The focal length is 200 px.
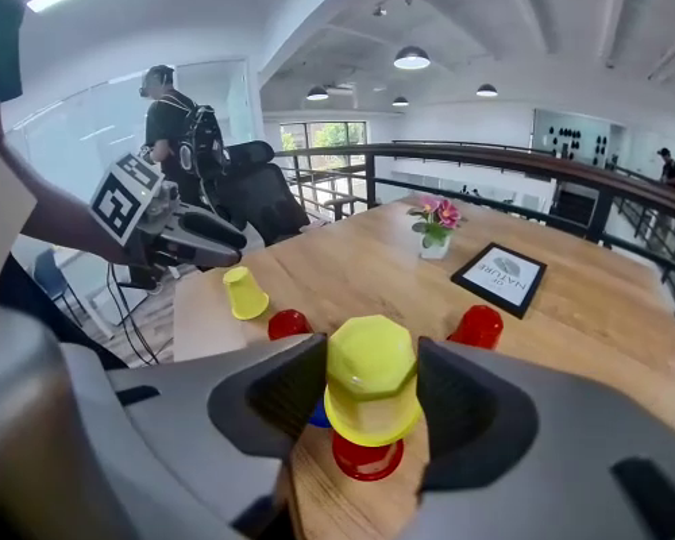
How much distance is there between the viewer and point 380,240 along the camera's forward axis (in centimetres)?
54.2

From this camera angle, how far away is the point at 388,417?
105 millimetres

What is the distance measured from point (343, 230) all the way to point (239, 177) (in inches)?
33.63

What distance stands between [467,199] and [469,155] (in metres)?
0.20

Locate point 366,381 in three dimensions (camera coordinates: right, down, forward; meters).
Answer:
(0.013, 0.054, 0.094)

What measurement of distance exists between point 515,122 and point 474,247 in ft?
19.40

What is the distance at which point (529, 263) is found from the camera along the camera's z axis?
34.3cm

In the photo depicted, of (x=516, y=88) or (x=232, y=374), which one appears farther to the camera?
(x=516, y=88)

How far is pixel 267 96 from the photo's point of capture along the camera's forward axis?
12.719ft

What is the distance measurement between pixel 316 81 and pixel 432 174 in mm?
4220

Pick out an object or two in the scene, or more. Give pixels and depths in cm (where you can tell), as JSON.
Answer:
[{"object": "upside-down yellow cup", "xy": [373, 378], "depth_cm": 9.4}, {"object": "red cup", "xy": [366, 454]}]

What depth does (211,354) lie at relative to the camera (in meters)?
0.32

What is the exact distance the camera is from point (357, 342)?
103 mm

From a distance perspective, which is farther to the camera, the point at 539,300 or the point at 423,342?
the point at 539,300

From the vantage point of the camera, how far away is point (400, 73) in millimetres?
3761

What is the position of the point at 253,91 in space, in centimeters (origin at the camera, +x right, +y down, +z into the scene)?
(-123.0, -228.7, 205.5)

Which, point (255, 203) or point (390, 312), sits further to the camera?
point (255, 203)

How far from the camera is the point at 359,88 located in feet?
13.93
